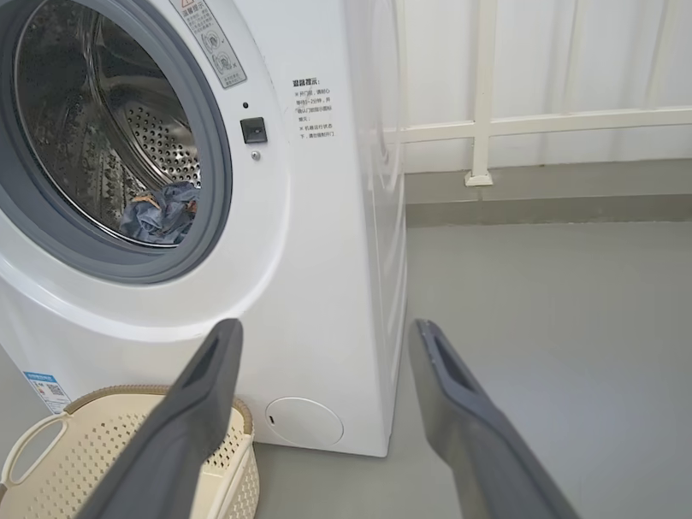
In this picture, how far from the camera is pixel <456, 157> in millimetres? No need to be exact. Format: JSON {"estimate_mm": 1092}
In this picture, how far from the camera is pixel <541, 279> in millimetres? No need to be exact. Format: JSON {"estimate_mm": 860}
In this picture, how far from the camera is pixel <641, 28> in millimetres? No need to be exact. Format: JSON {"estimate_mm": 913}
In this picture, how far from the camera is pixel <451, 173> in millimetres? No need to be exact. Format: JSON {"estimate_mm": 1125}
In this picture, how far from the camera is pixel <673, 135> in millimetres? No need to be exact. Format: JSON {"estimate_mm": 1064}
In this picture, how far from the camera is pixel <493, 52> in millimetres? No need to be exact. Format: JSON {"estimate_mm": 925}
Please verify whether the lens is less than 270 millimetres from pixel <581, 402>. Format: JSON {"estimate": false}
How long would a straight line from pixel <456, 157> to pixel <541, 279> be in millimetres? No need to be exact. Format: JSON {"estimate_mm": 392}
